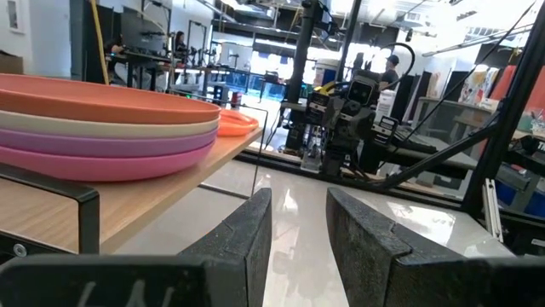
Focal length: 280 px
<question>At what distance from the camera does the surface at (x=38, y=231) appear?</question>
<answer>~0.147 m.</answer>
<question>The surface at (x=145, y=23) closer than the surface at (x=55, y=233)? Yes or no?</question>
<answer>No.</answer>
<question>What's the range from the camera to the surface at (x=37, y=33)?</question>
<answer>~4.833 m.</answer>
